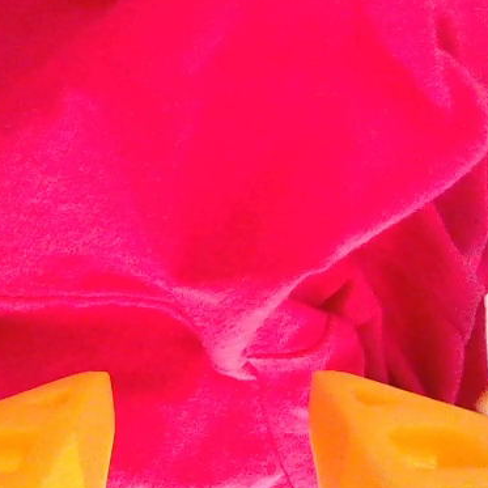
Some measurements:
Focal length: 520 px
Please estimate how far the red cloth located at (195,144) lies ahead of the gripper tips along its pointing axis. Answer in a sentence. Looking down the gripper's axis, the fingertips are behind the red cloth located at (195,144) by 5.1 centimeters.
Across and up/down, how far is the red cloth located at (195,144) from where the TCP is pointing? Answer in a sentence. The end effector points straight at the red cloth located at (195,144) after shifting 0.3 centimeters left and 3.0 centimeters up.
